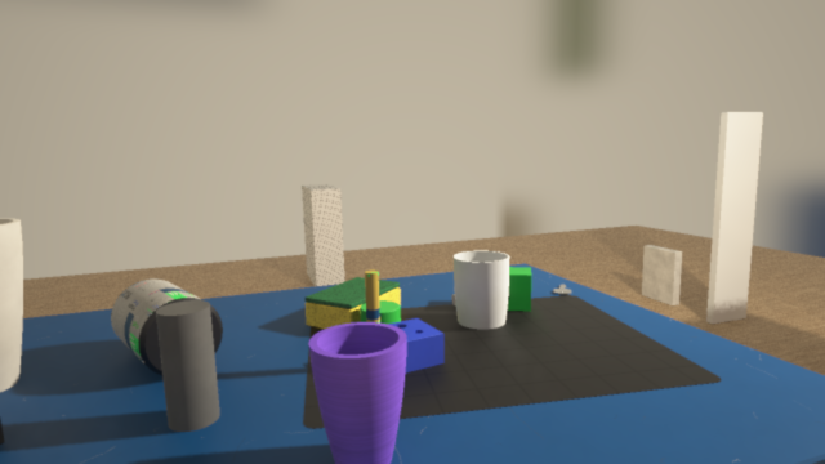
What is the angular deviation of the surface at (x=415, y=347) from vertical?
Approx. 1°.
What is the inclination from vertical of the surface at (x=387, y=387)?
Approx. 6°.
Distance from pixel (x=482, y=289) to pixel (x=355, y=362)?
Approx. 11.3 in.
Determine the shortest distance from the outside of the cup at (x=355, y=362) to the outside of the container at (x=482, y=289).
Approx. 8.8 in.
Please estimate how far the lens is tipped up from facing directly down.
Approx. 81°.
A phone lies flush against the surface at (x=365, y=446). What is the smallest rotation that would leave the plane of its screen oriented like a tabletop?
Approx. 79°.
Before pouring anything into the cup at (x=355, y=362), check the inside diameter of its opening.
Approx. 2.1 in.
